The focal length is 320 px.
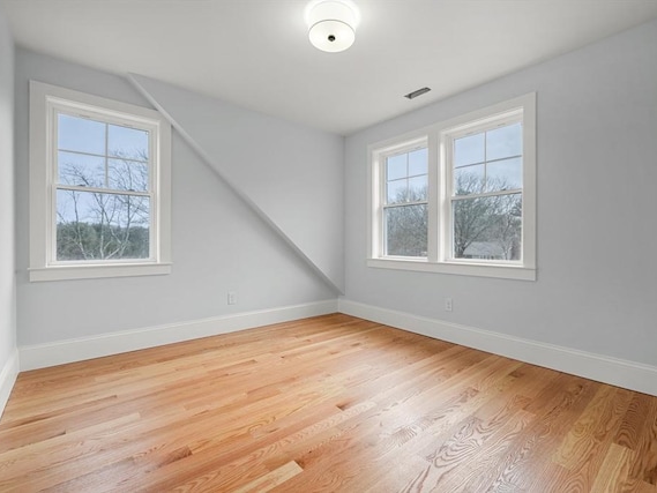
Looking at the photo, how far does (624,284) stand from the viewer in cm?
218

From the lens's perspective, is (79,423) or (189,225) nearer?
(79,423)

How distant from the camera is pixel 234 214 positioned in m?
3.68

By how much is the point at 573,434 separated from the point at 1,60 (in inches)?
156

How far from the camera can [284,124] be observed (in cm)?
393

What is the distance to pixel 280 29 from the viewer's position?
7.38ft

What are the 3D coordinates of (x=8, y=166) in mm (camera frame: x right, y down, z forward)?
(-2182, -545, 2299)

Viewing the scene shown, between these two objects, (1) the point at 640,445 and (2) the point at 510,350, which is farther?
(2) the point at 510,350

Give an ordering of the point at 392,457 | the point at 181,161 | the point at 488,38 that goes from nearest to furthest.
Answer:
the point at 392,457
the point at 488,38
the point at 181,161

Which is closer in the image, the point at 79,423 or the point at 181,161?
the point at 79,423

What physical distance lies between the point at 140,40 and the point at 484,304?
353 cm

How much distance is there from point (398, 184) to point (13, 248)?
3600 mm

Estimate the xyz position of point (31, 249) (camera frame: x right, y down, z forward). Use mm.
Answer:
(-2314, 27, 2621)

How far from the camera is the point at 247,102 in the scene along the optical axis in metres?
3.44

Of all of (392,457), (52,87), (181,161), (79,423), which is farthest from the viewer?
(181,161)

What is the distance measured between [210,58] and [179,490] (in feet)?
9.28

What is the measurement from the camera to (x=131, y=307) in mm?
3057

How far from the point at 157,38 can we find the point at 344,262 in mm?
3122

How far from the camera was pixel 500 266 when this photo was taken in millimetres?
2833

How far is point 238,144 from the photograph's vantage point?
3530mm

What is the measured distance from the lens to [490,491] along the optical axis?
1.30 m

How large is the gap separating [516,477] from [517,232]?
202cm

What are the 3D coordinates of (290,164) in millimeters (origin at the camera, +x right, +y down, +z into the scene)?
(-460, -1002, 3976)
